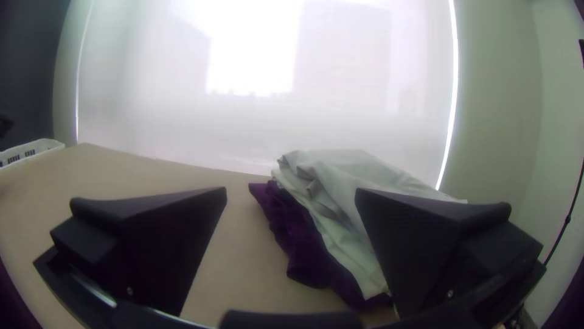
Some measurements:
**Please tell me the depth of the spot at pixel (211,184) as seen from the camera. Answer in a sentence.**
From the lens, the spot at pixel (211,184) is about 45.9 cm away.

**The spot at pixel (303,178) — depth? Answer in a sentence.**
The scene depth at the spot at pixel (303,178) is 28.5 cm.

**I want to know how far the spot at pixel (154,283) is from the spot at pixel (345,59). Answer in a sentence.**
The distance separating the spot at pixel (154,283) and the spot at pixel (345,59) is roughly 68.8 cm.

